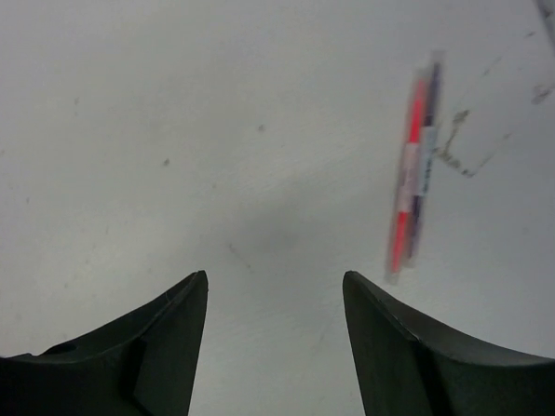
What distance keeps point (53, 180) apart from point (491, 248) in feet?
1.086

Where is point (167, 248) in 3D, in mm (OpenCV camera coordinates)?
(-83, 31, 276)

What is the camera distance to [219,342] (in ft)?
0.909

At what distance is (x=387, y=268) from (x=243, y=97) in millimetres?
163

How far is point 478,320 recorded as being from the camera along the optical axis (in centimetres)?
26.5

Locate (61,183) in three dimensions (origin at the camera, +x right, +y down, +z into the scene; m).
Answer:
(-0.165, -0.019, 0.279)

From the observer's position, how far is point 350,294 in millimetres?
129

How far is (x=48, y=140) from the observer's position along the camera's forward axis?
0.278 meters

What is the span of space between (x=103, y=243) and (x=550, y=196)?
33.0cm

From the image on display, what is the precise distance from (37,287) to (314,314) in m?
0.217

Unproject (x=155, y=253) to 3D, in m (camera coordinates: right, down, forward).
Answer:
(-0.092, 0.035, 0.277)

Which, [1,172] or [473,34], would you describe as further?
[1,172]

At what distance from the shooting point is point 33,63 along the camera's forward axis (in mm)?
276

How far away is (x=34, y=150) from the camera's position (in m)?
0.279

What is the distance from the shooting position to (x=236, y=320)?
27.5 cm

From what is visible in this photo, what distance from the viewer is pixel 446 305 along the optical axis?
0.872 feet

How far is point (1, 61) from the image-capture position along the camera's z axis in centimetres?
27.8

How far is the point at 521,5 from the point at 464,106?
0.078 m

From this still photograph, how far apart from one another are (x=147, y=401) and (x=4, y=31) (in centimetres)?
32.0
